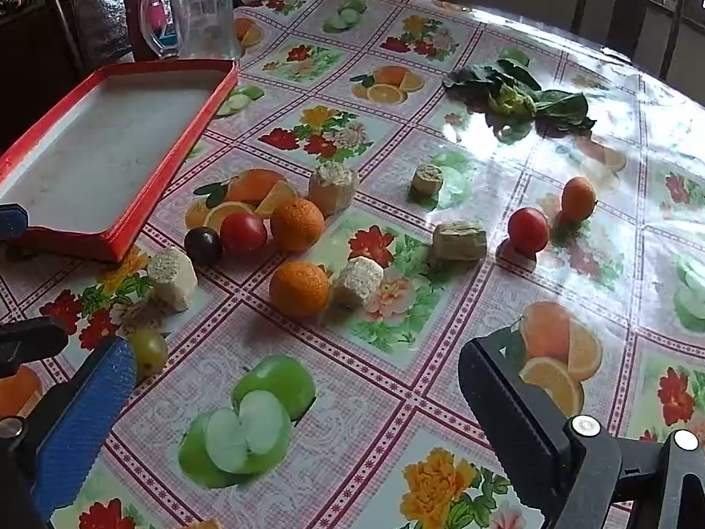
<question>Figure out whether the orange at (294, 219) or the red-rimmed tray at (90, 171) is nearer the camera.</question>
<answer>The orange</answer>
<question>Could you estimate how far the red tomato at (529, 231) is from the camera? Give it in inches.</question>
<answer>10 inches</answer>
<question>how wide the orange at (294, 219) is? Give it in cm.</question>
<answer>3 centimeters</answer>
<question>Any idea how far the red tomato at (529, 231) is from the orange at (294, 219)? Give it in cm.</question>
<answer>16 centimeters</answer>
